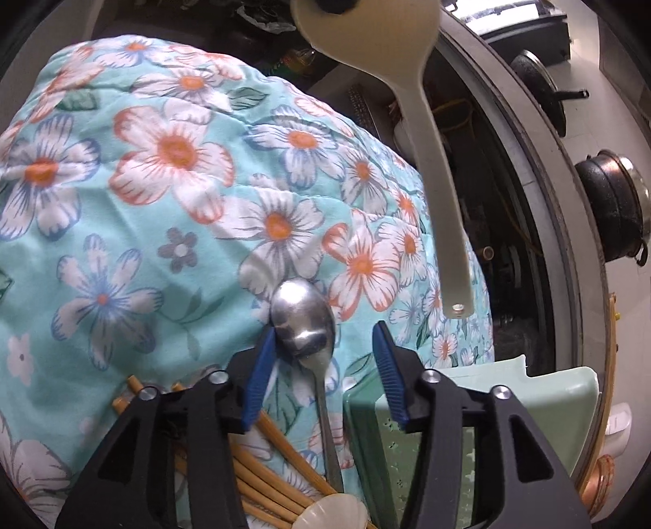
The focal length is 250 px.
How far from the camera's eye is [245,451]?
0.284 feet

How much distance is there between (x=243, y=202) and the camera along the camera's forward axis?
0.386 ft

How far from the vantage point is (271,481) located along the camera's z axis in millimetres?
88

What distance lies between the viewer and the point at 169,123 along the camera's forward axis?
95mm

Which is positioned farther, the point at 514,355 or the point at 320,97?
the point at 320,97

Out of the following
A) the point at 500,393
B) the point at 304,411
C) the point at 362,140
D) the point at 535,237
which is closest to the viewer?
the point at 500,393

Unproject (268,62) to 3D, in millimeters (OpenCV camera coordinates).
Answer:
(-239, -917, 810)

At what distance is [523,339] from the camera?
0.433 m

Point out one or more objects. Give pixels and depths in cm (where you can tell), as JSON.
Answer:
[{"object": "stainless steel spoon", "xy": [303, 321], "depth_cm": 11.7}, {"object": "green holder", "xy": [549, 405]}, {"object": "small white scalloped spoon", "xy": [329, 515]}]

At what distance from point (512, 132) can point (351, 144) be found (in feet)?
1.432

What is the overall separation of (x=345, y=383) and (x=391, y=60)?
6.57 inches

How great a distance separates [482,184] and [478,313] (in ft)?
2.398

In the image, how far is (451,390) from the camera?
0.069 meters

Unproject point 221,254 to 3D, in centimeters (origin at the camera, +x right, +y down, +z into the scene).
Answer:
(-4.4, -0.6, 10.3)

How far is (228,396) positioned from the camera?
2.71 inches

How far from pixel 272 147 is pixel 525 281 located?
34.39 inches

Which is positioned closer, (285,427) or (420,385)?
(420,385)

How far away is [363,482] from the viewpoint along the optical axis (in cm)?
13.1
